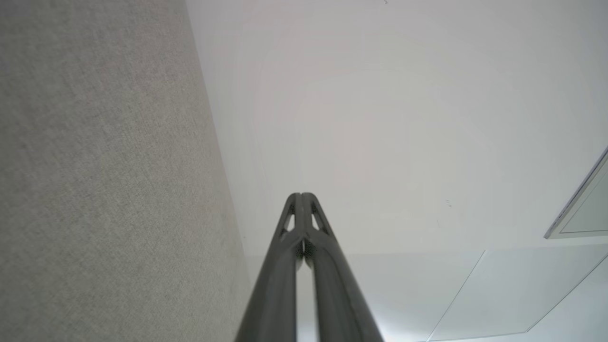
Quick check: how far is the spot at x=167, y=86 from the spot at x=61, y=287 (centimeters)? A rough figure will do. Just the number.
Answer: 19
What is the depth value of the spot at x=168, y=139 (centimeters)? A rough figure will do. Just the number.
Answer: 25
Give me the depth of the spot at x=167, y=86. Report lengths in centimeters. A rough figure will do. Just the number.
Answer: 25
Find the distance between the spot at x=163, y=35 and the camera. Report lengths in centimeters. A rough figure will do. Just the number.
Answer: 25
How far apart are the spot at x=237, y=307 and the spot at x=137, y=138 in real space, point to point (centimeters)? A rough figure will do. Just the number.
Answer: 42
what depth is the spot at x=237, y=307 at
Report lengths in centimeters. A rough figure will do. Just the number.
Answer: 47
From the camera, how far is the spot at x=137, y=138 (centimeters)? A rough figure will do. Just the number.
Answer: 20
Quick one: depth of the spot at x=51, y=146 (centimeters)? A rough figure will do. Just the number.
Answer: 13
